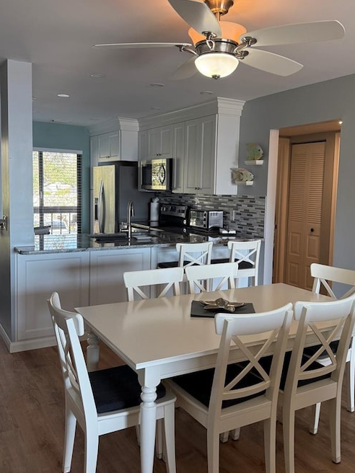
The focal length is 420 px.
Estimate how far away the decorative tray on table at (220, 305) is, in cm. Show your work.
Edge pixels: (200, 301), (244, 305)
Physical size ≈ 26.3 cm
Size in pixels = sqrt((244 - 200)^2 + (305 - 301)^2) = 44 px
Depth = focal length * physical size / size in pixels = 420 * 26.3 / 44 = 251.0 cm
